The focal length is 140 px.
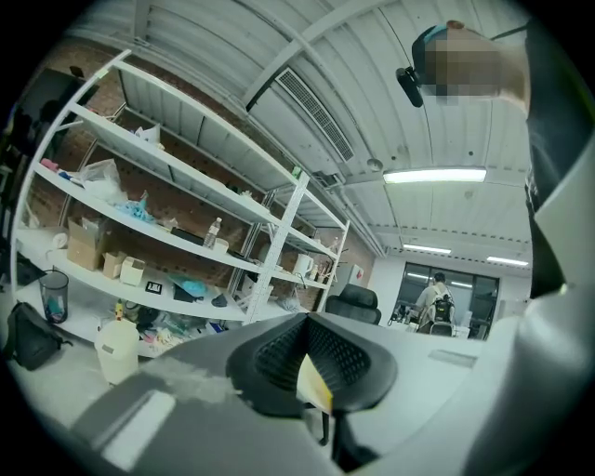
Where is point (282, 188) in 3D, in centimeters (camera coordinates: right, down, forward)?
(-19.3, -55.4, 142.4)

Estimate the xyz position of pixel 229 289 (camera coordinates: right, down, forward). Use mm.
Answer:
(-781, 538, 1399)

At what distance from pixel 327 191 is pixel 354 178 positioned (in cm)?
48.0

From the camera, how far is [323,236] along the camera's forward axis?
266.1 cm

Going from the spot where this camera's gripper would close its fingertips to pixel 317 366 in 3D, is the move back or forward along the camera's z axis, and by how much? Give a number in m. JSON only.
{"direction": "back", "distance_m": 0.026}

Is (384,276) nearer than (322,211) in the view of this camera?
No

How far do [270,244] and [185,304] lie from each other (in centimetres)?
113.7

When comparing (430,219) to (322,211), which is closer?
(322,211)

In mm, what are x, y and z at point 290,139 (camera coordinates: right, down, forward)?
(-121, -1234, 1499)

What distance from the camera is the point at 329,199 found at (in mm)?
2473

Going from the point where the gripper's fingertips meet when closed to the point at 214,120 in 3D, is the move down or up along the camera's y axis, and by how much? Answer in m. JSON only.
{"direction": "up", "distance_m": 0.849}

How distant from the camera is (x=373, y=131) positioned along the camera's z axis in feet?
4.25

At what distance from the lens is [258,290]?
106.3cm

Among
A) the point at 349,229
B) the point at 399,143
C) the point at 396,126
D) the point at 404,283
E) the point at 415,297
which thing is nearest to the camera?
the point at 396,126

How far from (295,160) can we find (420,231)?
3137 millimetres

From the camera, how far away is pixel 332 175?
193.7 cm

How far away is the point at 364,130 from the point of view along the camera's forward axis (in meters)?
1.31

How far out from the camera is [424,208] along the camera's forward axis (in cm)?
209.5

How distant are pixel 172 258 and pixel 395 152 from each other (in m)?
2.79

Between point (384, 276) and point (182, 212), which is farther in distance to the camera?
point (384, 276)

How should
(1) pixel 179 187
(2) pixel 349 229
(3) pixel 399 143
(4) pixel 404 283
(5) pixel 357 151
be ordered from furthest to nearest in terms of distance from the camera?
1. (4) pixel 404 283
2. (2) pixel 349 229
3. (5) pixel 357 151
4. (3) pixel 399 143
5. (1) pixel 179 187

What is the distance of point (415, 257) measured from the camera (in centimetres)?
410.9

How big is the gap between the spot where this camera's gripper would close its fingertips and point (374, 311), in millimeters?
1278

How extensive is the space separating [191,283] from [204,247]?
30.6 cm

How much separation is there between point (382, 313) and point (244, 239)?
15.972 ft

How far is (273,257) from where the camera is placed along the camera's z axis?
1.13 metres

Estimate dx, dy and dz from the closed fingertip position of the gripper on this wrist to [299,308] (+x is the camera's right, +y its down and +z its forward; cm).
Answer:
(-1.5, 74.6, 145.6)
